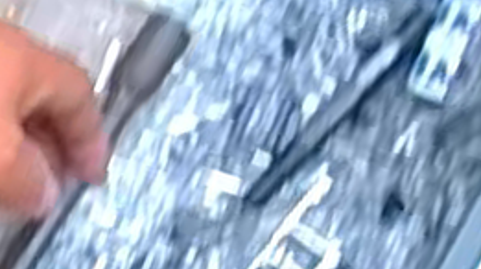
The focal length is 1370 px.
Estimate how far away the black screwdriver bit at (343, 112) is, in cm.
66.2
